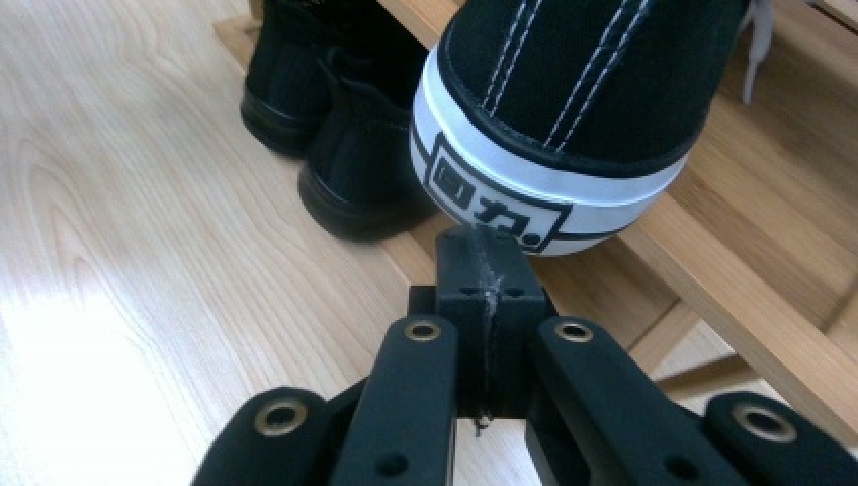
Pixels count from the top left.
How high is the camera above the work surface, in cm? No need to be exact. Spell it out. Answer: twenty-nine centimetres
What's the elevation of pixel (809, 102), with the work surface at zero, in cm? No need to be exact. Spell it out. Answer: nineteen centimetres
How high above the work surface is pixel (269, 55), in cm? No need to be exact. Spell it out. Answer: nine centimetres
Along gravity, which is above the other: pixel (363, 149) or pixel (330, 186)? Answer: pixel (363, 149)
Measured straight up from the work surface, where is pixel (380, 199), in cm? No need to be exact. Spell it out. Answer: five centimetres
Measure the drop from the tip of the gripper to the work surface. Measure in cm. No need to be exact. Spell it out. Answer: nineteen centimetres
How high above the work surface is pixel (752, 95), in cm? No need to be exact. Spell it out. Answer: nineteen centimetres
